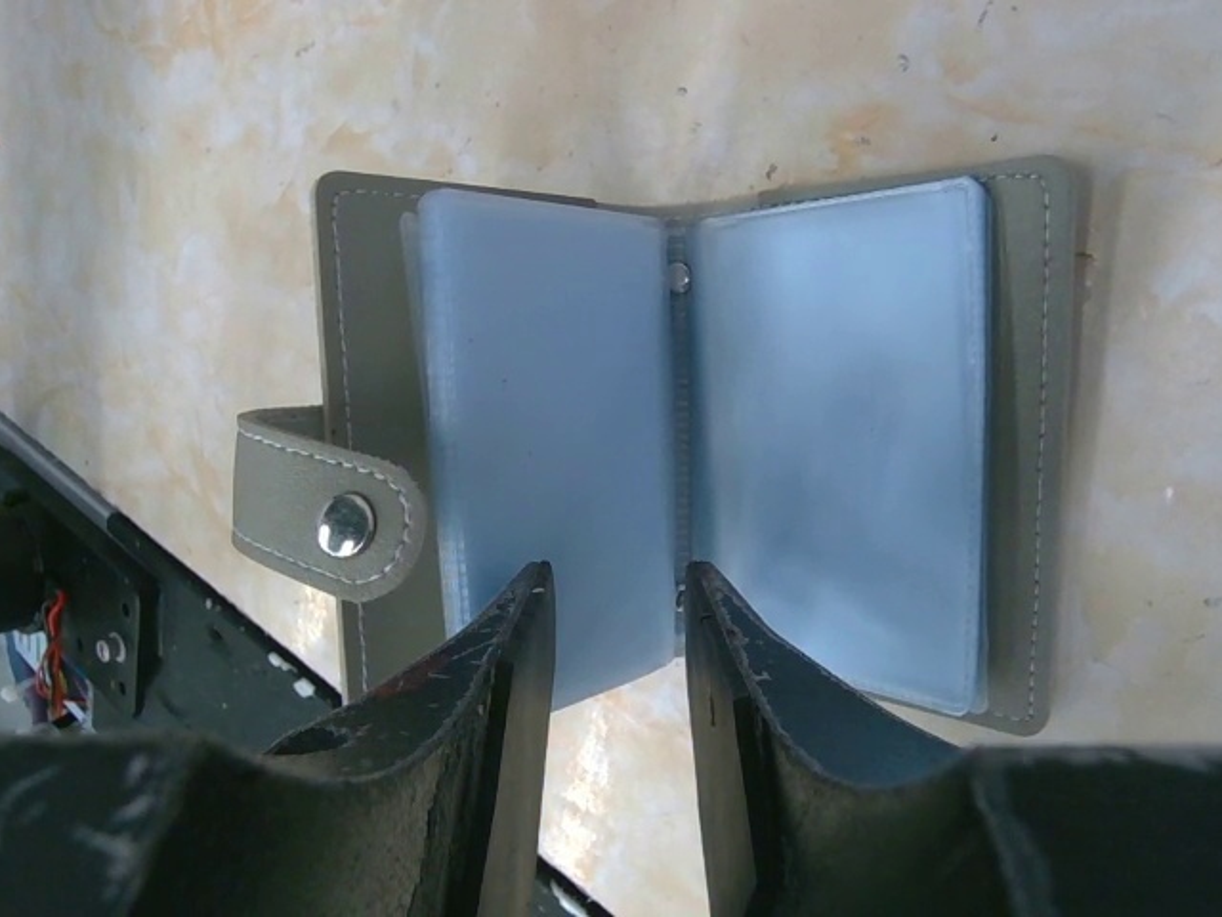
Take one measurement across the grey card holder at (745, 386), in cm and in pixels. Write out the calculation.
Real span ~ 12.8 cm
Opposite edges: (324, 404), (1062, 446)
Span in pixels = sqrt((1062 - 324)**2 + (446 - 404)**2) = 739 px
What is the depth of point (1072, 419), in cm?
14.7
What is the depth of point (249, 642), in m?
0.314
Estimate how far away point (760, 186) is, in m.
0.172
